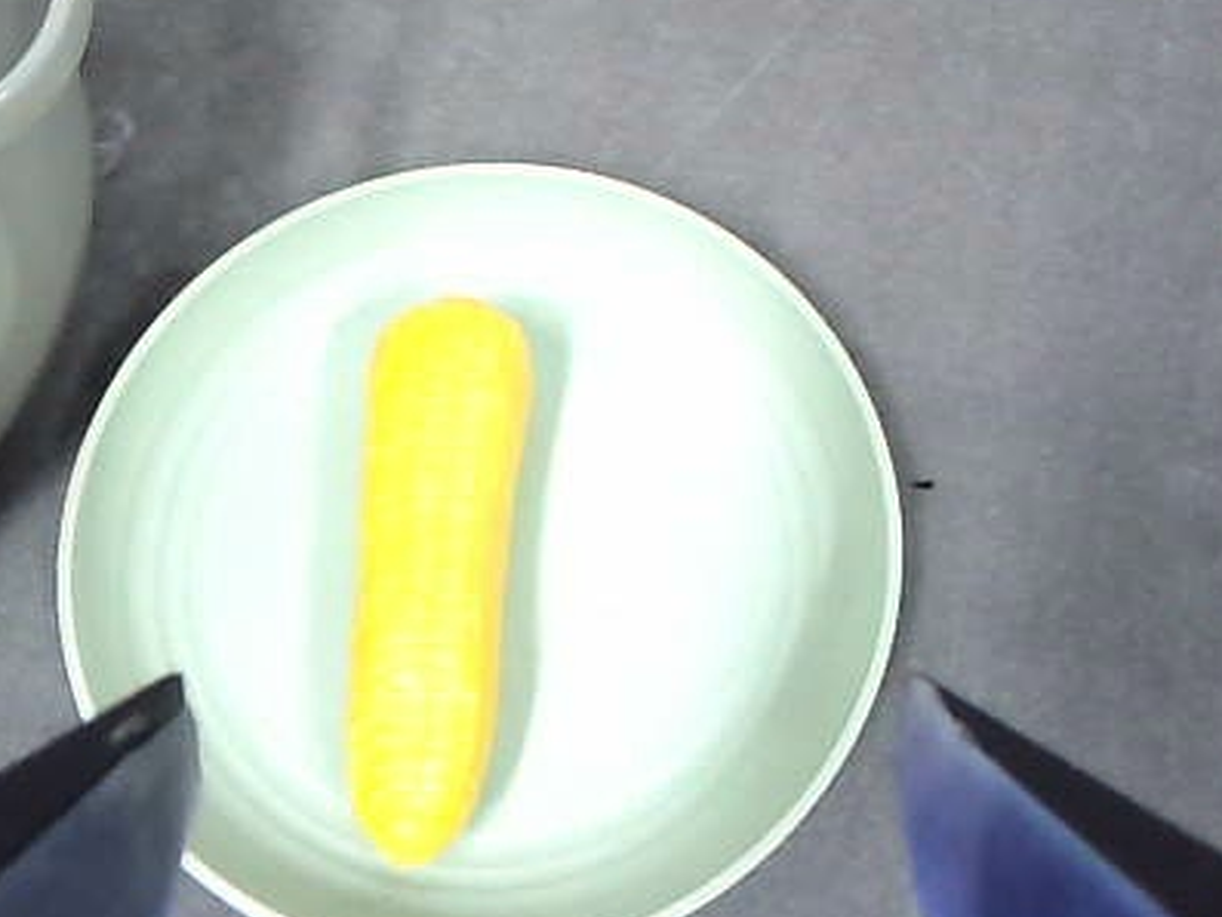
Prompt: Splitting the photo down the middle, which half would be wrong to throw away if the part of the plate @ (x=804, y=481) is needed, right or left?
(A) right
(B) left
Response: (A) right

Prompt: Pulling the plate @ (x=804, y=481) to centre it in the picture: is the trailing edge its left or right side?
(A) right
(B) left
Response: (A) right

